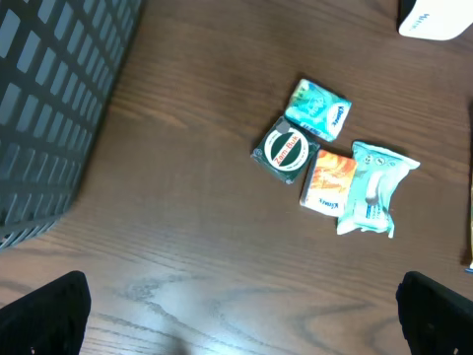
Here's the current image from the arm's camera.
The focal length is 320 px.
### Verify: width of the green packet at [285, 151] > 5.4 inches? Write 1 for yes and 0 for no.
0

### depth of the green packet at [285, 151]
Roughly is fine. Spell it out.
Sixteen inches

### What's the spatial distance between the green packet at [285, 151] and the pale mint soft plastic packet at [383, 167]? Roughly is fine. Spell it out.
Five inches

